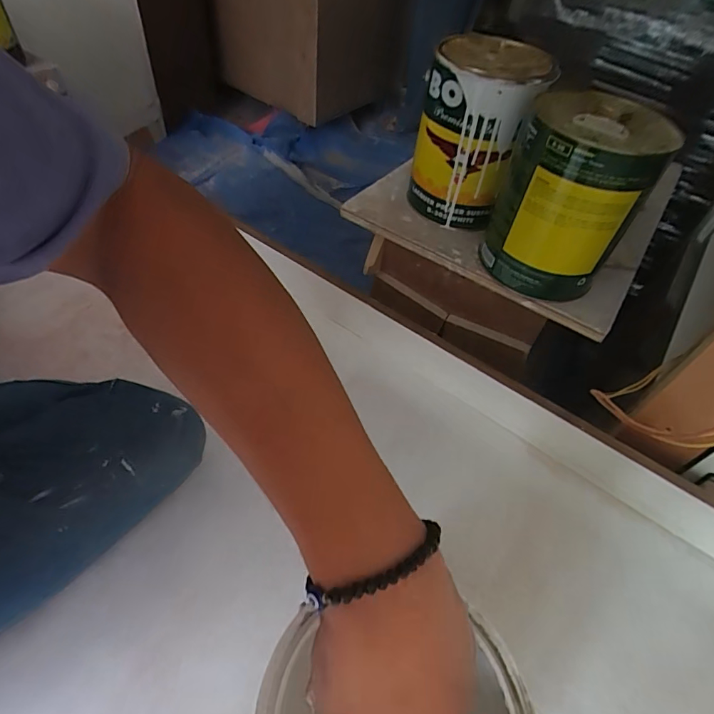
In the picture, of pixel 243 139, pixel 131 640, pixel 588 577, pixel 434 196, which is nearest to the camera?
pixel 131 640

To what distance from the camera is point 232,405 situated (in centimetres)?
20.8

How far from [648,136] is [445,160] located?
0.782 ft

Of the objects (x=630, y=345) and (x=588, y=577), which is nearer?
(x=588, y=577)

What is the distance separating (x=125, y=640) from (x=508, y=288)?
599 mm

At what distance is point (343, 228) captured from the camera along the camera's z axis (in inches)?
57.80

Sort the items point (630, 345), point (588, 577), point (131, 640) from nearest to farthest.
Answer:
point (131, 640) → point (588, 577) → point (630, 345)

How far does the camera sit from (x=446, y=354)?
2.041 feet

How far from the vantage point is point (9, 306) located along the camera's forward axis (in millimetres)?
726

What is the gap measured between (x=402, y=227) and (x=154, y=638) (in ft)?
1.99

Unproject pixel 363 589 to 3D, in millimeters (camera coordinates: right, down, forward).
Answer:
(2, 90, 174)

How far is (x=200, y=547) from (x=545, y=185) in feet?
1.84

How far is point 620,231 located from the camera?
1.732ft

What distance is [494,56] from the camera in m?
0.59

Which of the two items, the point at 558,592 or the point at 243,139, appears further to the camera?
the point at 243,139

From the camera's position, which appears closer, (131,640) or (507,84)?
(131,640)

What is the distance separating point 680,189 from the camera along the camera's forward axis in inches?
39.43

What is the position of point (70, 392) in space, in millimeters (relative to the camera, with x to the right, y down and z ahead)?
(-306, 38, 478)

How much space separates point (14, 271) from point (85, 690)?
0.42 metres

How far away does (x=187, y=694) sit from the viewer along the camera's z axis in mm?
423

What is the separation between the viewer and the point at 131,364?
25.88 inches

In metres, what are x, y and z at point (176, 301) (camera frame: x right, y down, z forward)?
(-0.093, -0.028, 0.230)

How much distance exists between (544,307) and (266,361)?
19.19 inches
